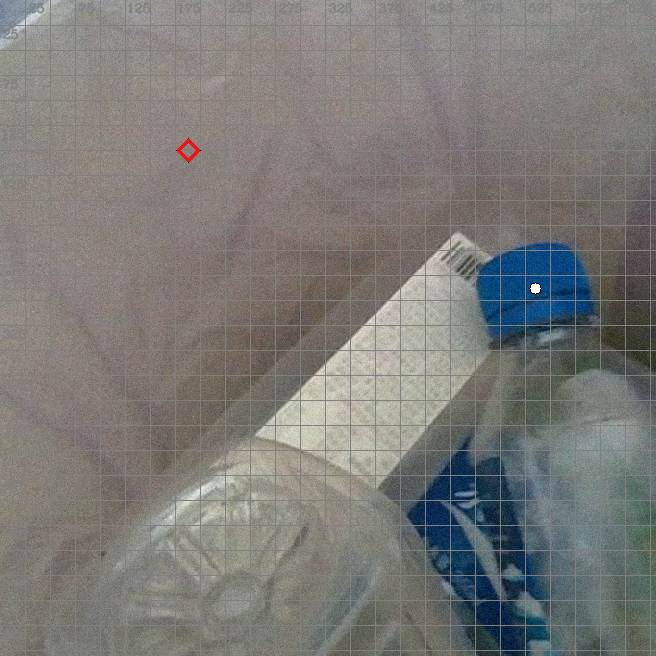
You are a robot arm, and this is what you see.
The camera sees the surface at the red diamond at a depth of 215 mm.
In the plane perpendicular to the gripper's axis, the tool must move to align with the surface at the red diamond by 40 mm left and 3 mm up.
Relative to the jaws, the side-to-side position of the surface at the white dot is 54 mm right.
